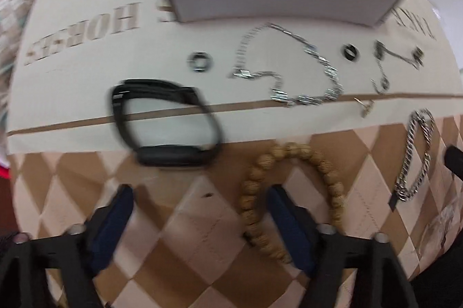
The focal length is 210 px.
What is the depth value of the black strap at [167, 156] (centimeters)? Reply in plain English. In this image, the depth of the black strap at [167, 156] is roughly 10.8cm.
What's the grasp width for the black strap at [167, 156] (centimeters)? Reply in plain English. The black strap at [167, 156] has a width of 6.8cm.
